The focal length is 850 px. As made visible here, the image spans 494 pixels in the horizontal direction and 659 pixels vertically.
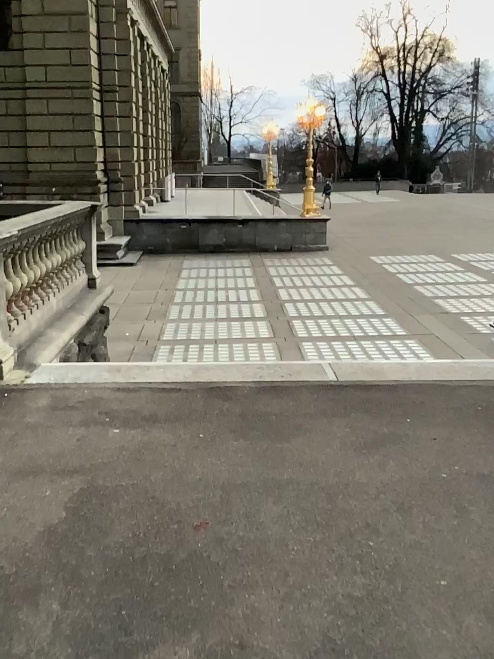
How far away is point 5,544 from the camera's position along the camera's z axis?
3530 mm

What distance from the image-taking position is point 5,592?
314cm

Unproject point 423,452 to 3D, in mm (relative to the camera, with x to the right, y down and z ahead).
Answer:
(972, 683, 4710)

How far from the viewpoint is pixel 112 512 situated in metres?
3.88

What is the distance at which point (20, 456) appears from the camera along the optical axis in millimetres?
4540

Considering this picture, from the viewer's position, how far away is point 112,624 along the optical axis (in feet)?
9.62

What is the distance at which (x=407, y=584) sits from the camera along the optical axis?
3.25 metres

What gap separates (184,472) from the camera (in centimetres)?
438

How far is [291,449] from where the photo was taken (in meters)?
4.76

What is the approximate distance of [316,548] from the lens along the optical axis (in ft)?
11.6
